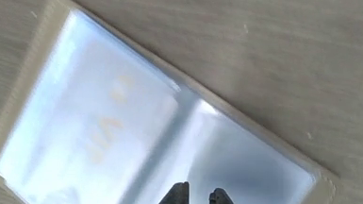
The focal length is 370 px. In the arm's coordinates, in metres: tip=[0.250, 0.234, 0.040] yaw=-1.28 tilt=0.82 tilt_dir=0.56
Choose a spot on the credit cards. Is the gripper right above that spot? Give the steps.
Credit cards: pixel (94, 137)
Spot straight below the gripper: (211, 186)
Error right in the picture ≈ -0.054 m
Error up in the picture ≈ 0.022 m
Picture right, in the arm's axes = (cos(yaw), sin(yaw)) = (cos(-1.28), sin(-1.28)) = (0.287, -0.958)
Picture up, in the arm's axes = (-sin(yaw), cos(yaw)) = (0.958, 0.287)
Move = error right × picture right + error up × picture up = -0.054 × (0.287, -0.958) + 0.022 × (0.958, 0.287) = (0.006, 0.058) m
Goal = tip + move = (0.250, 0.234) + (0.006, 0.058) = (0.256, 0.292) m
Distance to move = √(0.006² + 0.058²) = 0.058 m
Lined up (within 0.02 m)? 0.058 ≥ 0.02, so no
